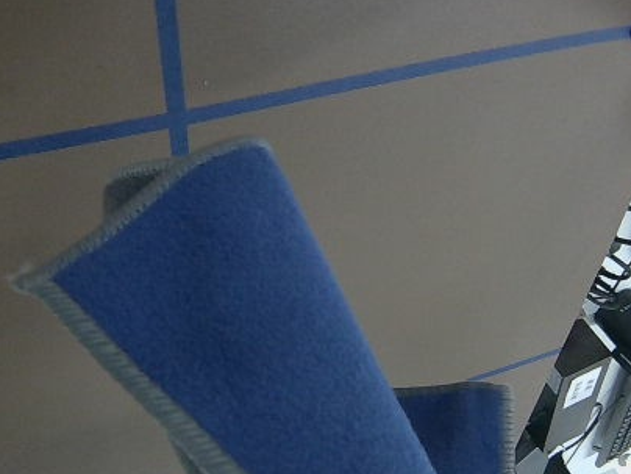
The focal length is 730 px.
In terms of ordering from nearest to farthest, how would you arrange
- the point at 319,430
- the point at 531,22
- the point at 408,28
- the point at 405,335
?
the point at 319,430, the point at 408,28, the point at 531,22, the point at 405,335

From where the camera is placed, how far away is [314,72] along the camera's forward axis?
431 millimetres

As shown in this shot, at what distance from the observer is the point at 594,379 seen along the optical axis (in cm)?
100.0

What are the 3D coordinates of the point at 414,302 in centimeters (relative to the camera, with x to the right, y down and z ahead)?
(9.0, 6.0, 65.7)

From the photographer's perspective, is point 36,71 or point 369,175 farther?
point 369,175

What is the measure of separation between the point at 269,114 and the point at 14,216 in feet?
0.507

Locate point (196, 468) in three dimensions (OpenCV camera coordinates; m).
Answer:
(-0.033, 0.065, 0.205)

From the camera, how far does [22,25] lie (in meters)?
0.340

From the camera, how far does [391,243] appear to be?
1.901 feet

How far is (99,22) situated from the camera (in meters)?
0.355

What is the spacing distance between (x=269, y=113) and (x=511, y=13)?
0.171 m

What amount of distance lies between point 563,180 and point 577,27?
161 millimetres

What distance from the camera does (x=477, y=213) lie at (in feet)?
1.979

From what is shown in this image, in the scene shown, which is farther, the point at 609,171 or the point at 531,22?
the point at 609,171

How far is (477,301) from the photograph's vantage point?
70.5 centimetres

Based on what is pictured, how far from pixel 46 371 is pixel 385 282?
272mm

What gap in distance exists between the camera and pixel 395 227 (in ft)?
1.865

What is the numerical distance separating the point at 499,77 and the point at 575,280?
336mm

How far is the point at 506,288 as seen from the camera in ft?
2.339

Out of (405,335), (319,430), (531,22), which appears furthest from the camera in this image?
(405,335)

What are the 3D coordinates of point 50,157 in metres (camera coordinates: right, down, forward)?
(-0.141, -0.042, 0.393)

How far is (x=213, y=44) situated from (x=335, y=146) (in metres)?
0.120

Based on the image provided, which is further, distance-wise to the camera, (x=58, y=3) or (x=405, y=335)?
(x=405, y=335)
